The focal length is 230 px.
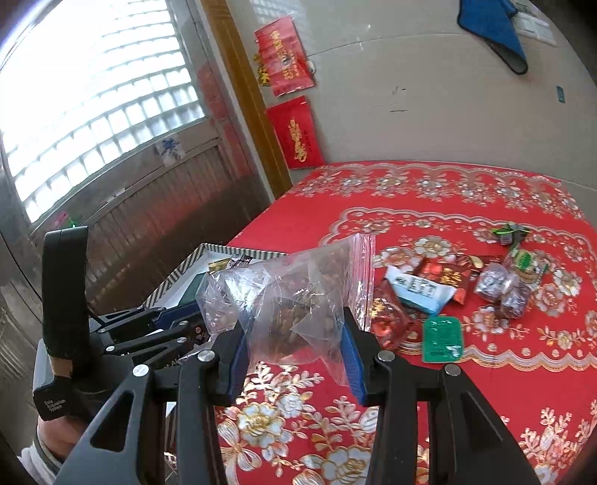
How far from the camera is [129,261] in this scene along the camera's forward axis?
48.5cm

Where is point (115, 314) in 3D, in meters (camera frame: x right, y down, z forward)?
(-0.167, 0.058, 0.159)

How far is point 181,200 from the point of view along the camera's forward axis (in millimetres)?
593

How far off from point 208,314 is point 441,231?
1.175 ft

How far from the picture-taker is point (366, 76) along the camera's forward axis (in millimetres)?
495

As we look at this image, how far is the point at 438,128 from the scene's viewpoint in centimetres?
48.6

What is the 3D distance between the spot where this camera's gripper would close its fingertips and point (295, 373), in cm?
13.3

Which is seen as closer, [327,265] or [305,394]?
[327,265]

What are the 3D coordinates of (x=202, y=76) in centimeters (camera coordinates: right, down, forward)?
(-30.7, -57.6, 54.4)

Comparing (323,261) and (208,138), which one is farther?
(208,138)

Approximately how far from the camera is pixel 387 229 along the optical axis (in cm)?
37.0

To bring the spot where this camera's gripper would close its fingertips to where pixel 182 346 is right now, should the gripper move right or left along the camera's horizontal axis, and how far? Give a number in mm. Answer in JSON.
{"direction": "left", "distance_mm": 73}

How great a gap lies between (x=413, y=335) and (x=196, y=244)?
628mm

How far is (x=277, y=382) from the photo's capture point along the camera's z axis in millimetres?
219

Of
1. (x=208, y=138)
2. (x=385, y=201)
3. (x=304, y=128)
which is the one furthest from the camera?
(x=304, y=128)

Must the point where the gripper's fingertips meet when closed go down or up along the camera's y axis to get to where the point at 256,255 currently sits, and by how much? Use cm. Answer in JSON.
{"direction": "up", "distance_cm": 3.1}

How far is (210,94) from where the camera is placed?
59.1cm

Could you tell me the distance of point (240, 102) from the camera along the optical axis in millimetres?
655

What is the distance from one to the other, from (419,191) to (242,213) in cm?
57.7

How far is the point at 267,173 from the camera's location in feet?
2.67

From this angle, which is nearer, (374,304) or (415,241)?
(374,304)

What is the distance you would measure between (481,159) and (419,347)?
0.60 meters

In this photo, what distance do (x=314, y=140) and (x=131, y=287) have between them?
0.72 m

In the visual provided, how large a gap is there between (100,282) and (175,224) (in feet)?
0.91

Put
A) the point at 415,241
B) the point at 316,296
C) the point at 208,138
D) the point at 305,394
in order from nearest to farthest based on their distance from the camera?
1. the point at 316,296
2. the point at 305,394
3. the point at 415,241
4. the point at 208,138

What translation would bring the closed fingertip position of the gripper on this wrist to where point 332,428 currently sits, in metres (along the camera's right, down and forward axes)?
(0.033, 0.126, 0.035)

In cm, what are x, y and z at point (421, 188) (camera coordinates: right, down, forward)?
(27.9, -14.1, 44.4)
